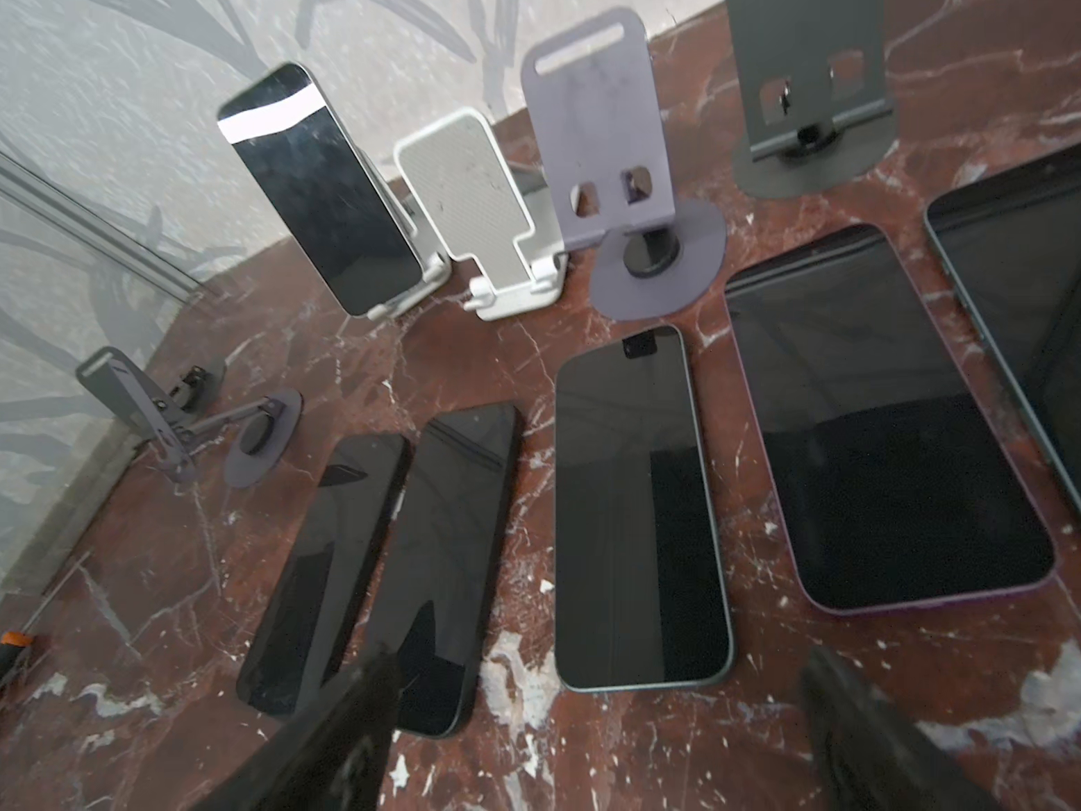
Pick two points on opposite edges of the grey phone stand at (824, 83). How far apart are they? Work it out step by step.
True span ≈ 6.2 cm
Edges: (740, 88), (885, 81)
Apparent span = sqrt((885 - 740)^2 + (88 - 81)^2) = 145 px
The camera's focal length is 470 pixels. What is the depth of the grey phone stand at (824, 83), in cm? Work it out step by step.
Depth = focal length * true span / apparent span = 470 * 6.2 / 145 = 20.1 cm
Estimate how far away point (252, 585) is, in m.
0.307
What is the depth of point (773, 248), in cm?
23.9
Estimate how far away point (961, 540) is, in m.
0.145
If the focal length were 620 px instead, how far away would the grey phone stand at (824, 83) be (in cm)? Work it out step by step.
Depth = focal length * true span / apparent span = 620 * 6.2 / 145 = 26.5 cm
